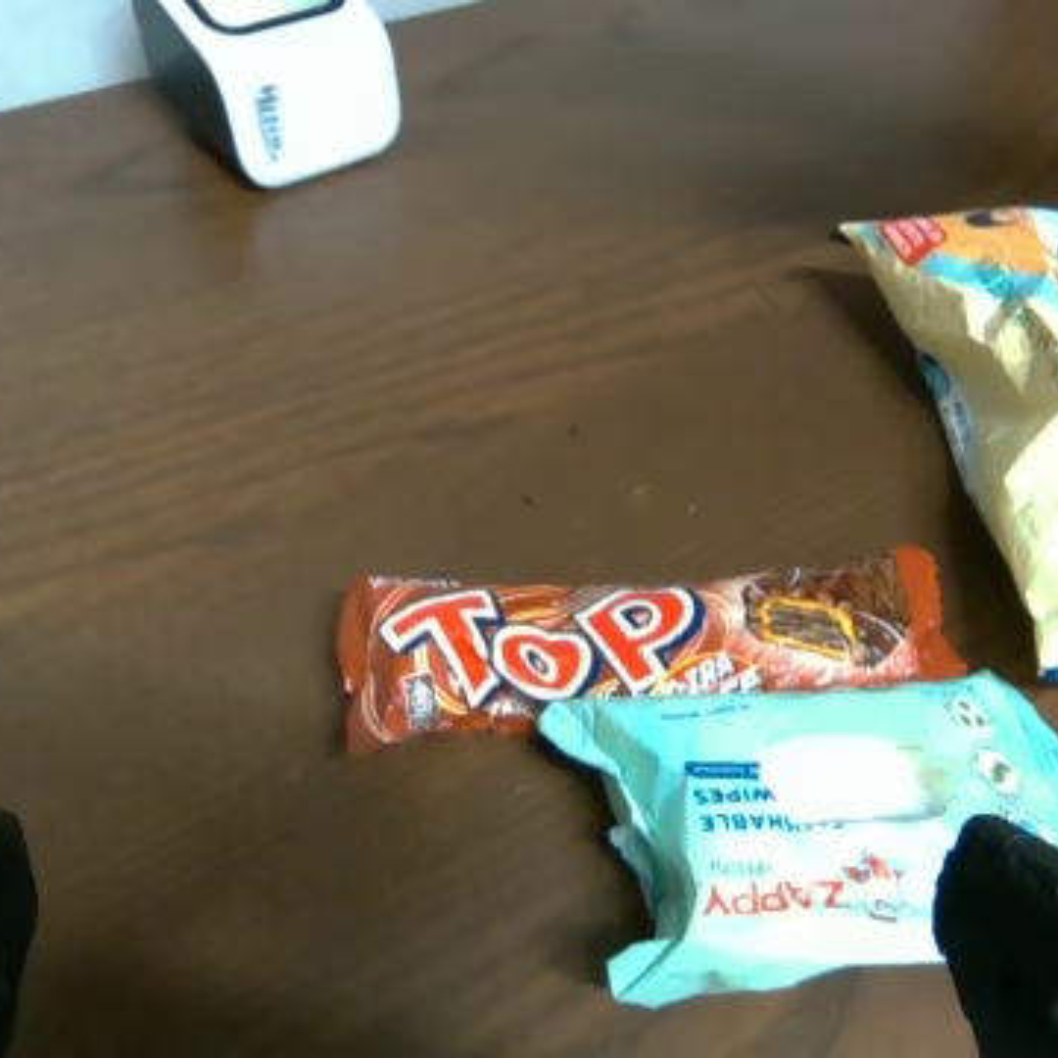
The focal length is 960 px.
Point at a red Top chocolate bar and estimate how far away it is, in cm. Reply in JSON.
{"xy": [456, 650], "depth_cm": 25.8}
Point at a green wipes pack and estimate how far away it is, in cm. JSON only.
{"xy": [797, 797], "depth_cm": 21.0}
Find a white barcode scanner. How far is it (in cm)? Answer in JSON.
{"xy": [274, 69], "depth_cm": 41.2}
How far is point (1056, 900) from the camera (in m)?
0.075
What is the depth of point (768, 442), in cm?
33.8
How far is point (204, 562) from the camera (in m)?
0.295
